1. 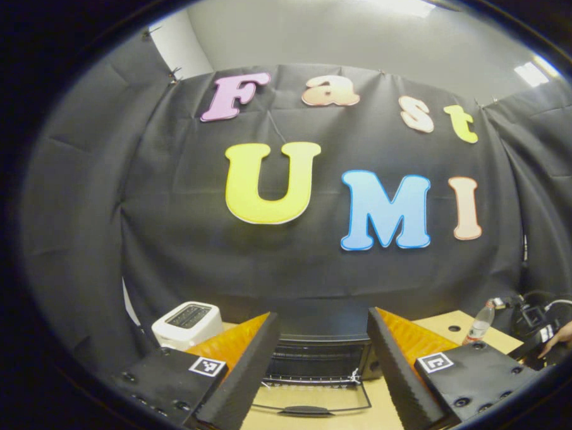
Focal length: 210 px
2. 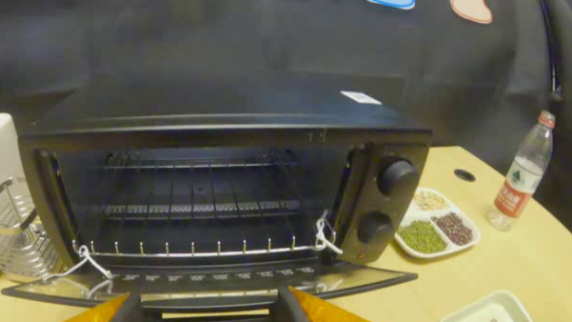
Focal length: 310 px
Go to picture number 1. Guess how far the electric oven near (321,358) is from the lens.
Its depth is about 39.6 cm.
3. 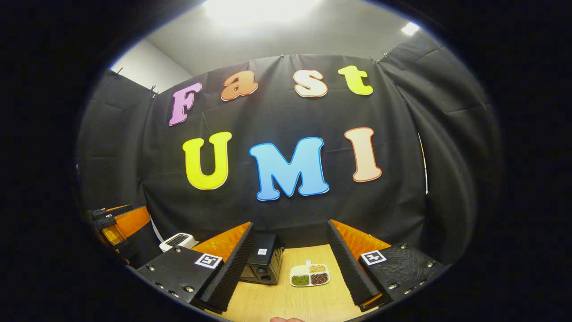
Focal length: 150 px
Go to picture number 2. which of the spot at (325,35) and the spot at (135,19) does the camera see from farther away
The spot at (325,35) is the farther one.
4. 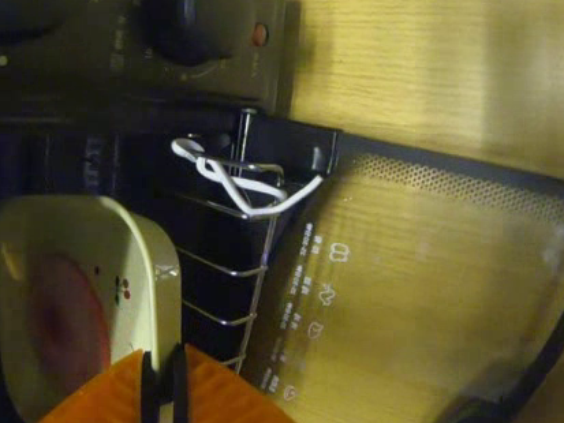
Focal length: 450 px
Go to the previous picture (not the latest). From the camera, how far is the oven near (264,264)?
The oven near (264,264) sits about 34.1 cm away.
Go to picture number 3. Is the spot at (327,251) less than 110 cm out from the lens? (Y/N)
Y.
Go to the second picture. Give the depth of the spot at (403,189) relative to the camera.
26.6 cm.
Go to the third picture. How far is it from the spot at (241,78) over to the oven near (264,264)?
approx 100.8 cm
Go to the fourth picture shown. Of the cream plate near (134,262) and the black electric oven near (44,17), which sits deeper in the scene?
The farther one is the cream plate.
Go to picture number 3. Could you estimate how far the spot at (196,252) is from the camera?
Estimated at 6.4 cm.
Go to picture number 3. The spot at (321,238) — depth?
Close to 64.6 cm.
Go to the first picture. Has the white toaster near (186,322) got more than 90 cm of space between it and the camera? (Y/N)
N.
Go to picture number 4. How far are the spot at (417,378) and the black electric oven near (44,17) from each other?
Roughly 22.3 cm.
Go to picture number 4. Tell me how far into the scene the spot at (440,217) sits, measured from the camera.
That's 18.2 cm.
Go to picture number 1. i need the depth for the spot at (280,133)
It's roughly 70.8 cm from the lens.
